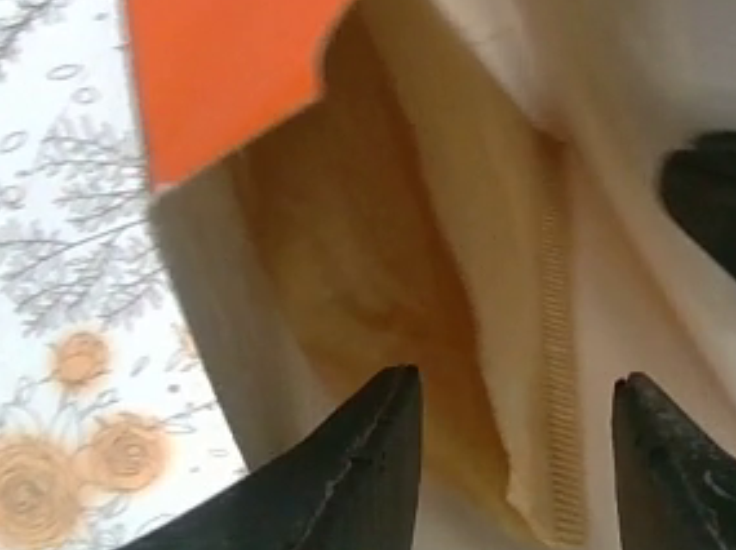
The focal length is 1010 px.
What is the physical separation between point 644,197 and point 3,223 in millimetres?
307

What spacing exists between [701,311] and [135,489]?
0.29 metres

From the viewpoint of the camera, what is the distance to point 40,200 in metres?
0.39

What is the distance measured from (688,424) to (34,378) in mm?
327

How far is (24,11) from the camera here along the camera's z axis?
38.2 centimetres

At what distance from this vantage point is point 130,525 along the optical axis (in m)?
0.40

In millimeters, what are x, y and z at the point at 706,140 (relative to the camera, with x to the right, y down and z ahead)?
(40, -16, 114)

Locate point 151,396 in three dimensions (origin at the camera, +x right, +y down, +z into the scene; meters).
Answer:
(-0.079, 0.045, 0.390)

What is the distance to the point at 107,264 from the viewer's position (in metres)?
0.39

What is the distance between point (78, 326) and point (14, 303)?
25mm

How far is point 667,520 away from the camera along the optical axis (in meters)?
0.09

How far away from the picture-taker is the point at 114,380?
391mm

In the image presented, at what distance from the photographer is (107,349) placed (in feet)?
1.28

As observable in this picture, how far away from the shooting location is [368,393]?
13.0 cm

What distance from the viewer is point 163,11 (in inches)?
4.00

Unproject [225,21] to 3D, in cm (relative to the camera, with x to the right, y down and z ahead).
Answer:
(-1.3, -2.3, 9.6)

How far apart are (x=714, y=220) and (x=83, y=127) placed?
0.31 m
